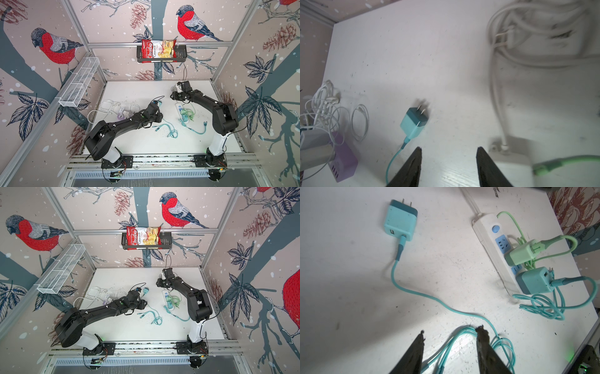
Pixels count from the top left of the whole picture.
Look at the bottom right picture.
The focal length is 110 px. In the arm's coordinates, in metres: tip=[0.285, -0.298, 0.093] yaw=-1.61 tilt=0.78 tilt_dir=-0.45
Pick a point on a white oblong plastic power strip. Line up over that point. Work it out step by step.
White oblong plastic power strip: at (488, 229)
Spot straight below the gripper: (429, 324)
Gap right in the picture: about 0.109 m
Gap up in the picture: about 0.171 m
Picture right, in the arm's axes = (cos(yaw), sin(yaw)) = (cos(-1.61), sin(-1.61)) = (-0.039, -0.999)
Picture up, in the arm's axes = (-sin(yaw), cos(yaw)) = (0.999, -0.039)
Move = gap right * picture right + gap up * picture up = 0.109 * (-0.039, -0.999) + 0.171 * (0.999, -0.039) = (0.167, -0.116) m
Target = tip + move = (0.285, -0.298) + (0.167, -0.116) = (0.452, -0.414) m
Length of the move = sqrt(0.167^2 + (-0.116)^2) = 0.203 m
Lined up to begin with (within 0.02 m)? 0.203 >= 0.02, so no
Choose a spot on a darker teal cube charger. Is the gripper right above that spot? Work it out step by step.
Darker teal cube charger: at (533, 281)
Spot straight below the gripper: (429, 324)
Gap right in the picture: about 0.177 m
Gap up in the picture: about 0.068 m
Picture right, in the arm's axes = (cos(yaw), sin(yaw)) = (cos(-1.61), sin(-1.61)) = (-0.039, -0.999)
Picture up, in the arm's axes = (-sin(yaw), cos(yaw)) = (0.999, -0.039)
Move = gap right * picture right + gap up * picture up = 0.177 * (-0.039, -0.999) + 0.068 * (0.999, -0.039) = (0.061, -0.179) m
Target = tip + move = (0.285, -0.298) + (0.061, -0.179) = (0.346, -0.477) m
Length of the move = sqrt(0.061^2 + (-0.179)^2) = 0.189 m
Lined up (within 0.02 m)? 0.189 >= 0.02, so no
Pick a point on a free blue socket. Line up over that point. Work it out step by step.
Free blue socket: at (502, 242)
Spot straight below the gripper: (429, 324)
Gap right in the picture: about 0.143 m
Gap up in the picture: about 0.150 m
Picture right, in the arm's axes = (cos(yaw), sin(yaw)) = (cos(-1.61), sin(-1.61)) = (-0.039, -0.999)
Picture up, in the arm's axes = (-sin(yaw), cos(yaw)) = (0.999, -0.039)
Move = gap right * picture right + gap up * picture up = 0.143 * (-0.039, -0.999) + 0.150 * (0.999, -0.039) = (0.144, -0.149) m
Target = tip + move = (0.285, -0.298) + (0.144, -0.149) = (0.429, -0.447) m
Length of the move = sqrt(0.144^2 + (-0.149)^2) = 0.207 m
Lined up to begin with (within 0.02 m)? 0.207 >= 0.02, so no
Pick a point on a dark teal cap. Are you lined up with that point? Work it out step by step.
Dark teal cap: at (404, 207)
Spot straight below the gripper: (429, 324)
Gap right in the picture: about -0.052 m
Gap up in the picture: about 0.167 m
Picture right, in the arm's axes = (cos(yaw), sin(yaw)) = (cos(-1.61), sin(-1.61)) = (-0.039, -0.999)
Picture up, in the arm's axes = (-sin(yaw), cos(yaw)) = (0.999, -0.039)
Move = gap right * picture right + gap up * picture up = -0.052 * (-0.039, -0.999) + 0.167 * (0.999, -0.039) = (0.169, 0.045) m
Target = tip + move = (0.285, -0.298) + (0.169, 0.045) = (0.454, -0.253) m
Length of the move = sqrt(0.169^2 + 0.045^2) = 0.175 m
Lined up (within 0.02 m)? 0.175 >= 0.02, so no
